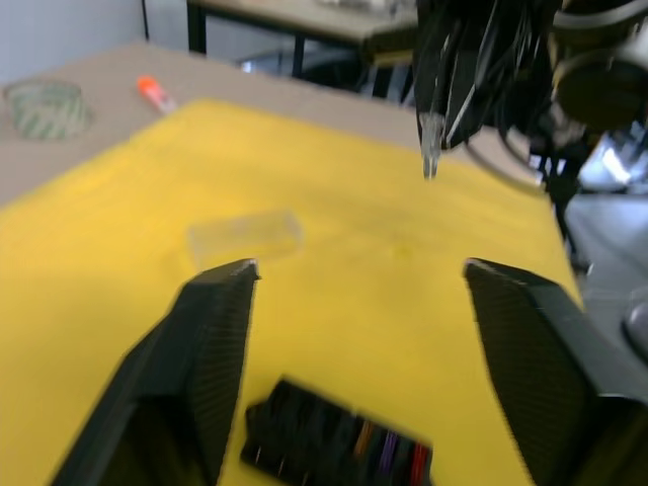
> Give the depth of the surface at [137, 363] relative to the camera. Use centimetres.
5.9
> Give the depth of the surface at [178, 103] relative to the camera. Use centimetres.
57.9
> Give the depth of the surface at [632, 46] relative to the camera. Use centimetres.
26.5
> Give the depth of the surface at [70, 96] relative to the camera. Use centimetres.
47.5
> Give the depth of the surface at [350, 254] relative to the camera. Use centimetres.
35.0
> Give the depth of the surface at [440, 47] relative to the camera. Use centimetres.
11.7
